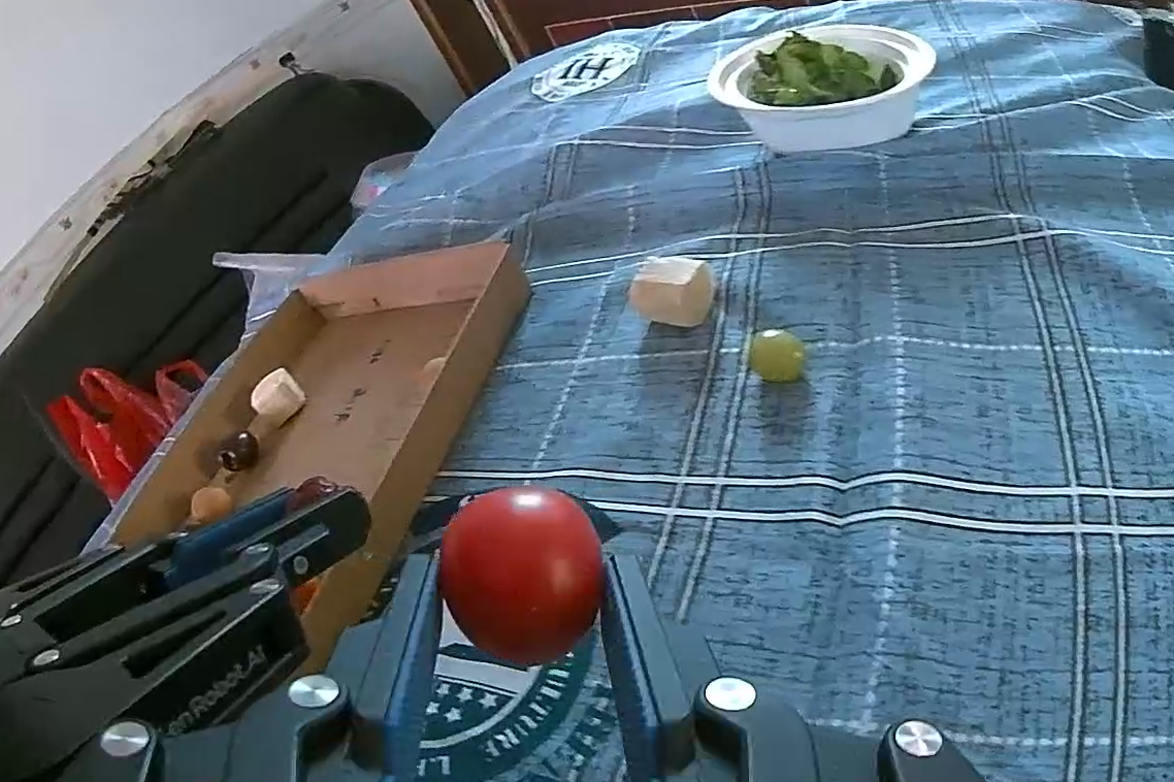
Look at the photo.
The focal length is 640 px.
The red tomato at <521, 572> sits, compared with the green grape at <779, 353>, to the left in the photo.
the depth move for the green grape to reach the red tomato at <521, 572>, relative to the camera, is closer
The answer for where the green grape is vertically in the image relative to the red tomato at <521, 572> is up.
